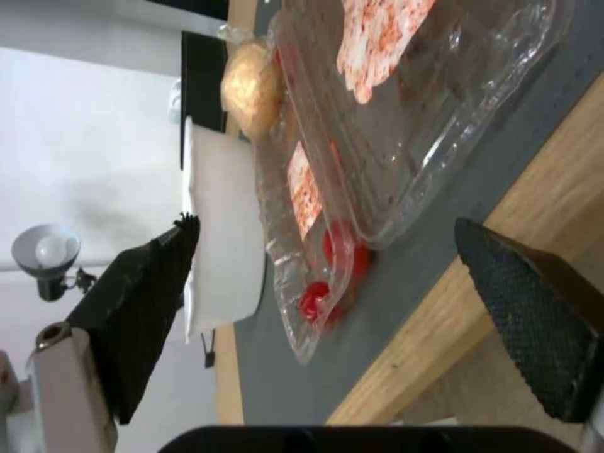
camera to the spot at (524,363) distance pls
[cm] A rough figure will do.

9 centimetres

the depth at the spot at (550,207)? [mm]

106 millimetres

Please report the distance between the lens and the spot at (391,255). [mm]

177 millimetres

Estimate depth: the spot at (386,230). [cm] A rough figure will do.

17 centimetres

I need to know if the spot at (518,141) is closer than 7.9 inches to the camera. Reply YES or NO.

YES

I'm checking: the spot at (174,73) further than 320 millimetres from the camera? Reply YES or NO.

YES

